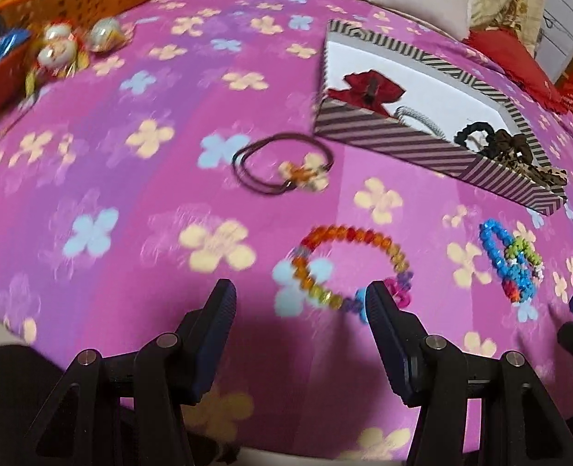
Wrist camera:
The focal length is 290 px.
(1) How far is pixel (162, 19) from where the picture was taken?
Solution: Approximately 310 mm
(2) Depth of pixel (387, 200) from the viewer?
Solution: Approximately 206 mm
(3) What is the distance between the camera and pixel (122, 120)?
Solution: Approximately 201 mm
(4) Pixel (294, 359) nearer to the lens than pixel (382, 66)? Write 1 for yes and 0 for no.
Solution: 1
(5) How far away does pixel (368, 6) sit from the point where this was shot?
Solution: Approximately 520 mm
(6) Depth of pixel (204, 442) from the viewer?
Solution: Approximately 110 mm
